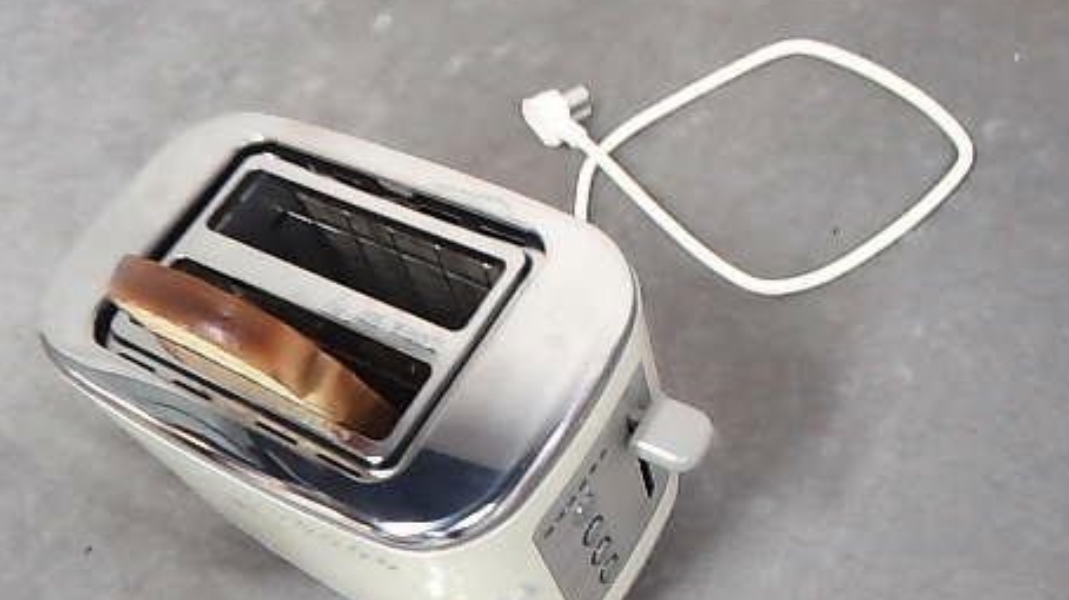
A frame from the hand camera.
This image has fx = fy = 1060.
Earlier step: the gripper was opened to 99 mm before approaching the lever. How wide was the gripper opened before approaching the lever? 99 mm
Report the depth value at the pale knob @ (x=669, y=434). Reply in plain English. The depth is 40.7 centimetres.
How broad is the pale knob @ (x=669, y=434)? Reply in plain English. About 2.8 centimetres, judging by the image.
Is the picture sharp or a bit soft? It is a bit soft, with fine details slightly blurred.
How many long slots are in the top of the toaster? Two
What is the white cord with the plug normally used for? Connecting to electric power
